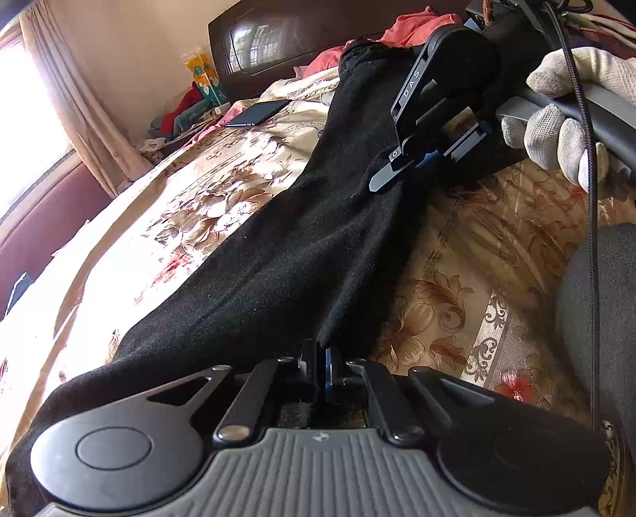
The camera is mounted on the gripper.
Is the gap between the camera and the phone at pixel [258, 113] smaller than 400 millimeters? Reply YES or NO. NO.
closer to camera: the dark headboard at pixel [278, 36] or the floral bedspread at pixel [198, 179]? floral bedspread
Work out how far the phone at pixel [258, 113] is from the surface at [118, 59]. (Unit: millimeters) 1597
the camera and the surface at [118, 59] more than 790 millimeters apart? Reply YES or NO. YES.
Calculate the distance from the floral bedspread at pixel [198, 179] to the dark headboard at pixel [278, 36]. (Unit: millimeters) 898
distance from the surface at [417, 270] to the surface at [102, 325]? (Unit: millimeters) 348
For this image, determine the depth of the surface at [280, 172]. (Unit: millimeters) 375
